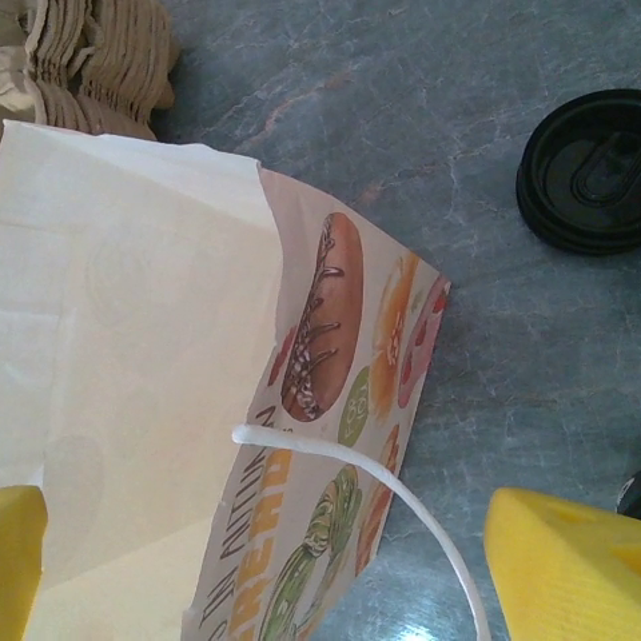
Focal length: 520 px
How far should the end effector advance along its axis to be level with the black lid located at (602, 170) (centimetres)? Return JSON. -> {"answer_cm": 23.8}
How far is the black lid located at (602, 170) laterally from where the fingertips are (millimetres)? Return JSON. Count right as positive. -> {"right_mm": 195}
